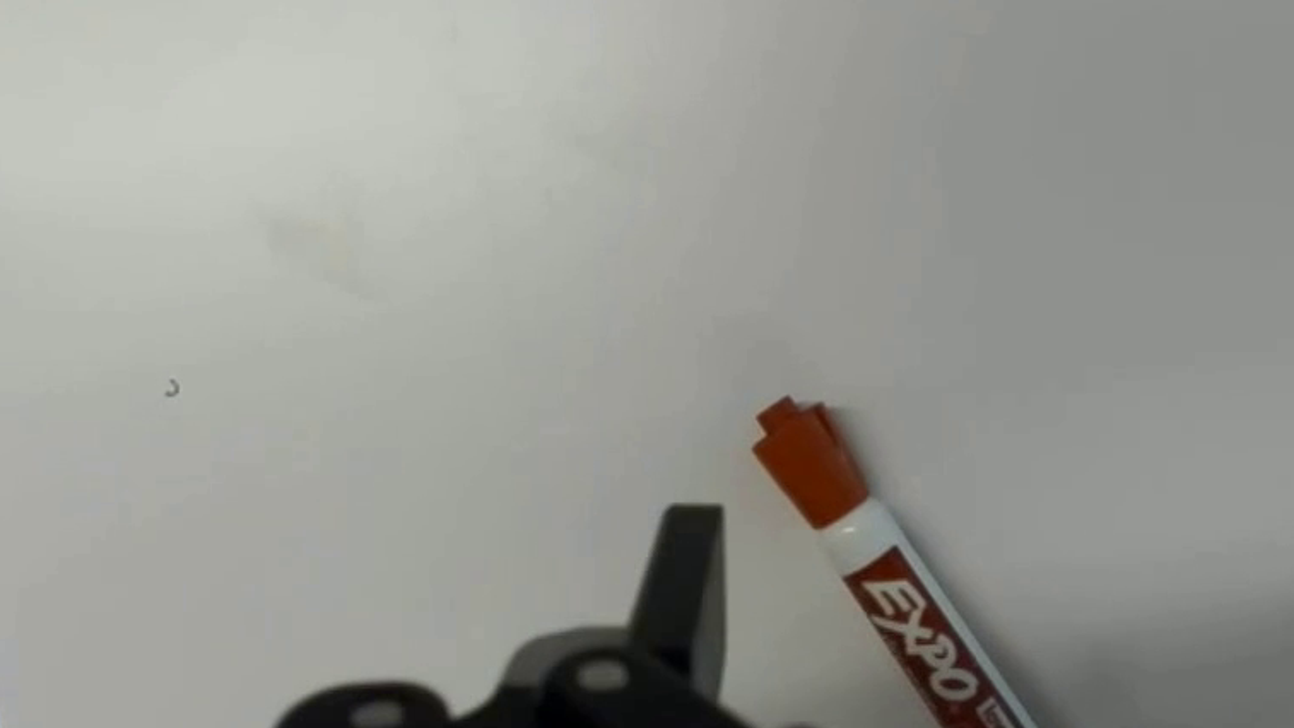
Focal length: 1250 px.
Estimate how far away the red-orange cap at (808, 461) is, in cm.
27.3
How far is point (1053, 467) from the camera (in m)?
0.286
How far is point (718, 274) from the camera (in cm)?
28.1
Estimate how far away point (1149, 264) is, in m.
0.284
